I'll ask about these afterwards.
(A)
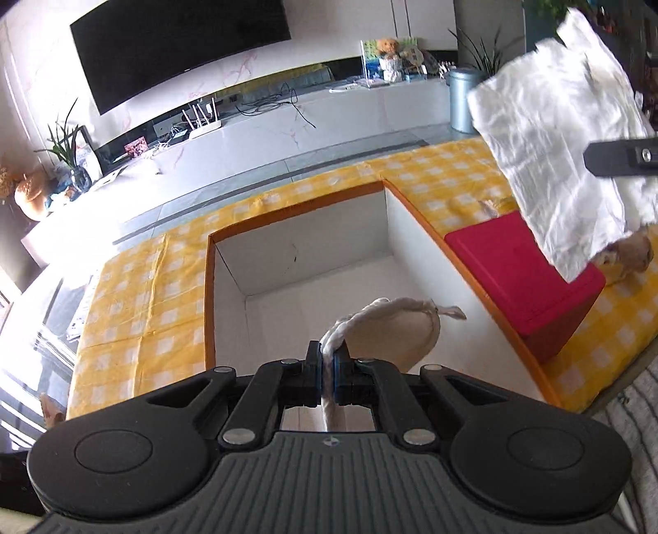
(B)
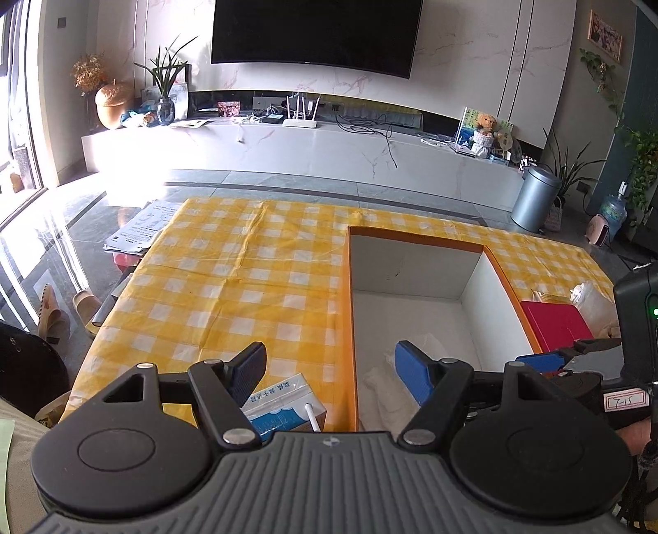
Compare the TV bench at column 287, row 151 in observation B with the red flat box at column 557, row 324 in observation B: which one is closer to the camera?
The red flat box.
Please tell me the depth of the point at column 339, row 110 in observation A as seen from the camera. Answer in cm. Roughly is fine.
~147 centimeters.
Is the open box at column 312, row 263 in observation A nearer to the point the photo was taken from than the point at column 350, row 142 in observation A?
Yep.
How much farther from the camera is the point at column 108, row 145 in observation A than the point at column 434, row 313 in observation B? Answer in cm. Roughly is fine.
96 centimeters.
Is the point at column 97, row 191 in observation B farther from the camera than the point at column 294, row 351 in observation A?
Yep.
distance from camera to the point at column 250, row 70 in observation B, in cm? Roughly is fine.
~147 centimeters.
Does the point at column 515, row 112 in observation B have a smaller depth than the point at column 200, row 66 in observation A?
Nope.
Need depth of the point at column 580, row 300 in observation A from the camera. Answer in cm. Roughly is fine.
~17 centimeters.
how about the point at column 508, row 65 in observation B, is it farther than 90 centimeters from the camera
Yep.
